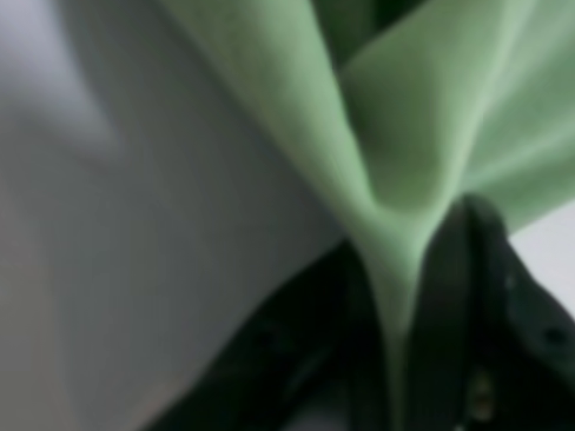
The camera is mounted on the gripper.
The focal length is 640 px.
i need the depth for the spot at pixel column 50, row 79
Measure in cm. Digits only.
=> 10.6
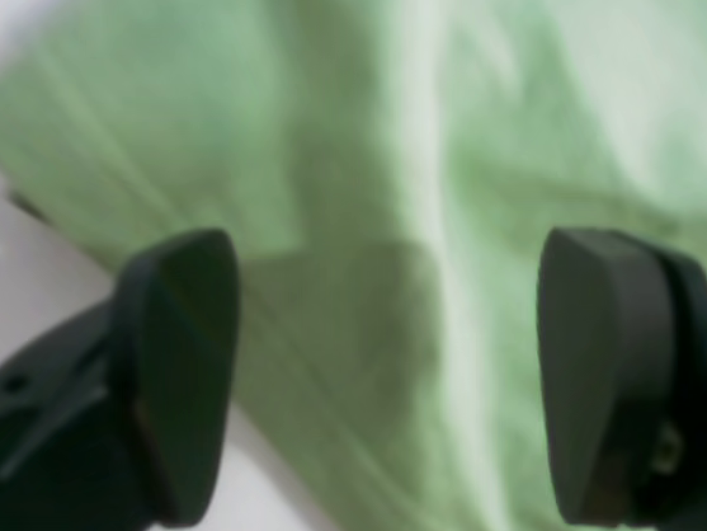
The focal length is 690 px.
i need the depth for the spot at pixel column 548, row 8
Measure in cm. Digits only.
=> 14.8
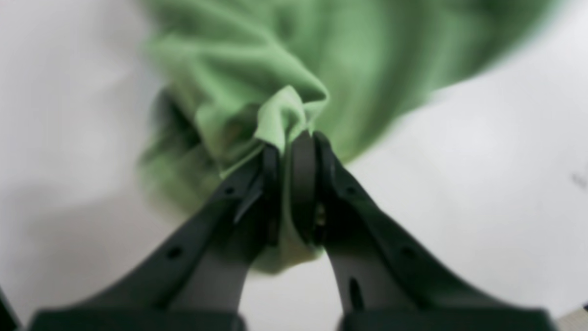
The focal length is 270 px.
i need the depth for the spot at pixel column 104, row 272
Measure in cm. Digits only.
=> 24.5
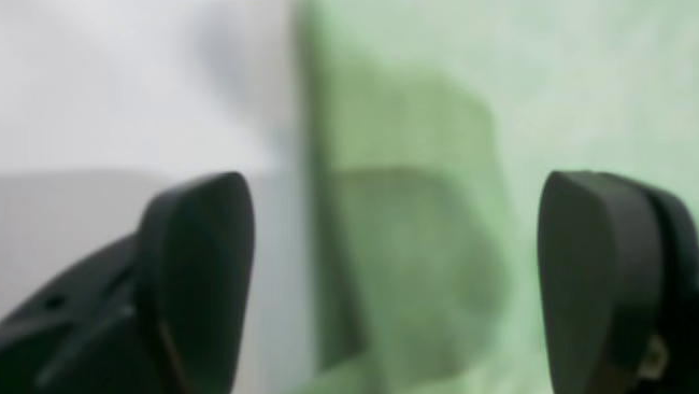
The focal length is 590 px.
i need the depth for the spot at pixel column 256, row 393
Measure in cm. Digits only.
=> 14.3
